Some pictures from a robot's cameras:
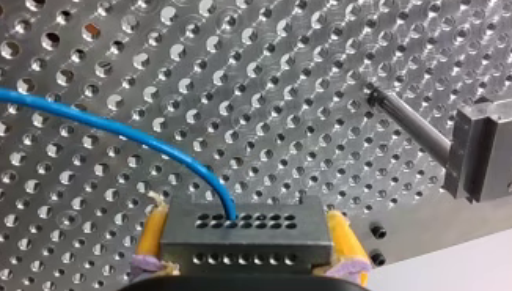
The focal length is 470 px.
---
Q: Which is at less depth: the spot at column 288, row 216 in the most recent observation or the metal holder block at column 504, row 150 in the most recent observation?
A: the spot at column 288, row 216 in the most recent observation
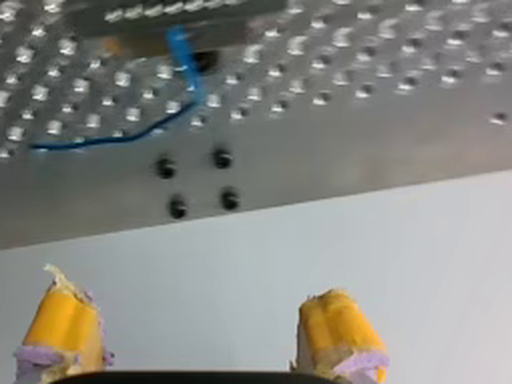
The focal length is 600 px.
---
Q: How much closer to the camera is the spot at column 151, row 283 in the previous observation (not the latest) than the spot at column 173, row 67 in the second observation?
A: 7.7 inches
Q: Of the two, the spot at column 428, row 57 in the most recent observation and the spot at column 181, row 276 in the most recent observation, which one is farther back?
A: the spot at column 181, row 276 in the most recent observation
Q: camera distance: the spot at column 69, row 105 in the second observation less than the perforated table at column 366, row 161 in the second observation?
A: yes
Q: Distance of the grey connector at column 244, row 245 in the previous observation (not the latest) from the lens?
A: about 4.4 inches
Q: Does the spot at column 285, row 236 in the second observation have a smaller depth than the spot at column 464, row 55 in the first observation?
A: no
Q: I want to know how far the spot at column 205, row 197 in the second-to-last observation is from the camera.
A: about 12.2 inches
